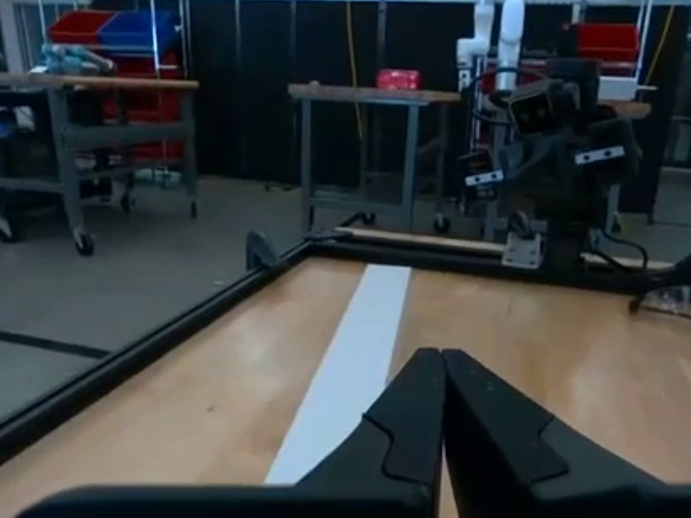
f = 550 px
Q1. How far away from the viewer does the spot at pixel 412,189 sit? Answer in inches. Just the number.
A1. 117.4

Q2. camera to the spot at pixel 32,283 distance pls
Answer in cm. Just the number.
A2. 270.2

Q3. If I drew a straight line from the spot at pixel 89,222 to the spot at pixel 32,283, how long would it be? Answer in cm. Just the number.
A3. 113.1

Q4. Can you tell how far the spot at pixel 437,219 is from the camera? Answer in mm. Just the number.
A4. 3369

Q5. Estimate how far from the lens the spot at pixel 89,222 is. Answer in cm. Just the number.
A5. 375.8

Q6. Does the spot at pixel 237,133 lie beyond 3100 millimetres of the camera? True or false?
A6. True

